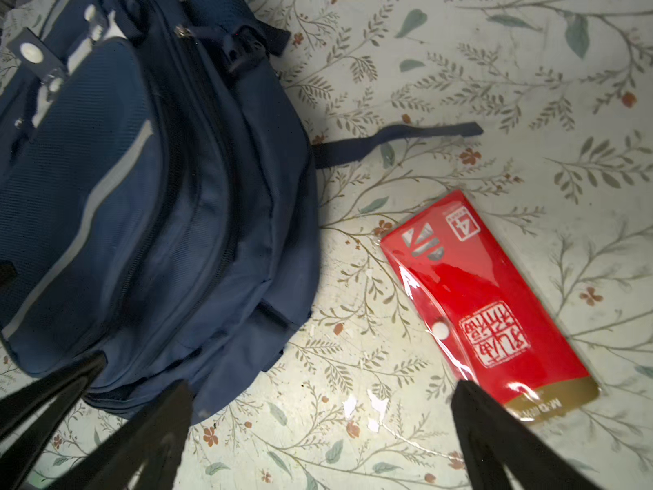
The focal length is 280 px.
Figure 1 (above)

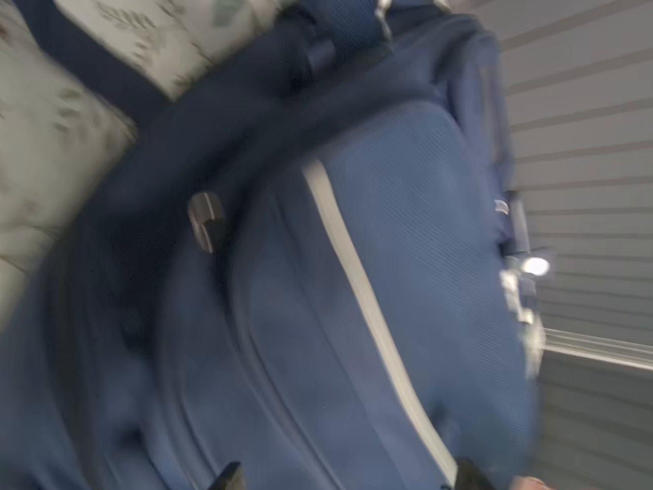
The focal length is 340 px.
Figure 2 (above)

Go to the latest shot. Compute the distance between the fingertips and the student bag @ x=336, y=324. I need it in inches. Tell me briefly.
2 inches from the fingertips.
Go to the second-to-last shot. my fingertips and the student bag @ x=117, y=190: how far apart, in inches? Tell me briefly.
approx 7 inches
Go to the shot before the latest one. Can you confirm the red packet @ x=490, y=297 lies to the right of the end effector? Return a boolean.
true
